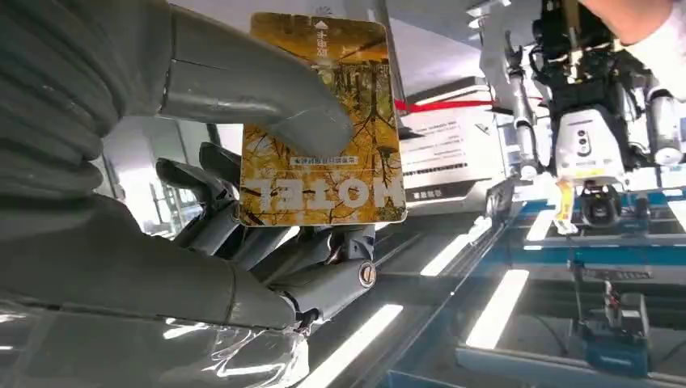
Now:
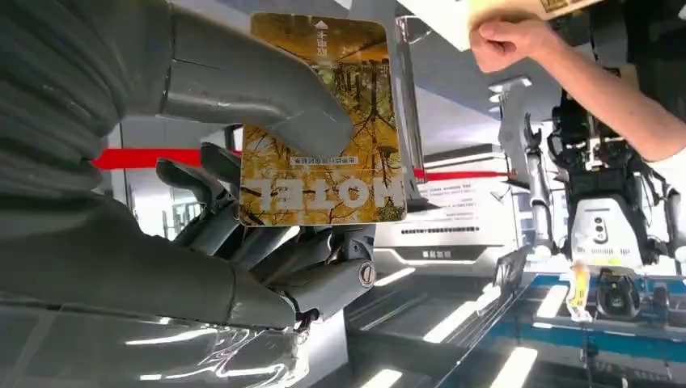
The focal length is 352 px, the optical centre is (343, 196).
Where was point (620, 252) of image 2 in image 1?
[602, 162]
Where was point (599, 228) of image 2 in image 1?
[582, 141]
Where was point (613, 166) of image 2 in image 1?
[595, 75]
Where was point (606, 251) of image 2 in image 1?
[589, 163]
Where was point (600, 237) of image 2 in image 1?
[584, 149]
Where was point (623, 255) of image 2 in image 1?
[605, 165]
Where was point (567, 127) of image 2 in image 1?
[548, 40]
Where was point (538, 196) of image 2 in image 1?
[521, 116]
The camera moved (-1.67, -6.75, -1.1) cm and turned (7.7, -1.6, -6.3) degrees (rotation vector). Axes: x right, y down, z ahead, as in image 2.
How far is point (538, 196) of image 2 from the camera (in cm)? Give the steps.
Match in image 1: (521, 116)
Lens distortion: small
Corrected for the turn = (521, 116) rotated by (-7.7, 1.6, 6.3) degrees = (535, 184)
Shift in y = 184 - 196 = -12 px
Pixels from centre = 184 - 196 = -12 px
Depth = (focal length * move down - pixels from centre * move ahead) / shift = (352 * (-6.75) - (-12) * (-1.1)) / (-12) = (-2376 - 13.2) / (-12) = -2389.2 / (-12) = 199.1 cm
